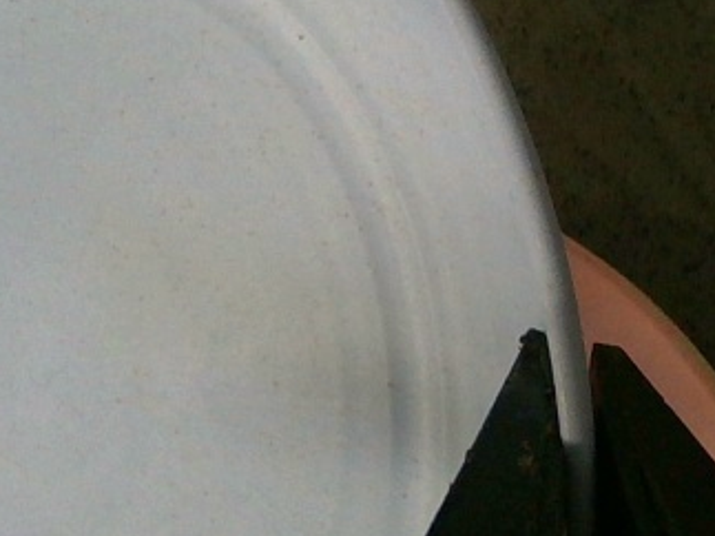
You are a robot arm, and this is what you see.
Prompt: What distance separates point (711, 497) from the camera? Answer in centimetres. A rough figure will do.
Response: That's 7 cm.

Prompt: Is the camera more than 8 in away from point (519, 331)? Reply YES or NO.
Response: NO

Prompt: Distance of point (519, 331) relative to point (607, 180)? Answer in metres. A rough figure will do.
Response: roughly 0.13 m

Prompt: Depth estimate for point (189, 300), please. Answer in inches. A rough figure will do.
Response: I'd say 6 in.

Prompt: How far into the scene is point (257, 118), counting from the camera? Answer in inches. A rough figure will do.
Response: The camera is 5 in from point (257, 118).

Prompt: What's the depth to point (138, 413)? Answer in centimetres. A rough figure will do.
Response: The camera is 15 cm from point (138, 413).

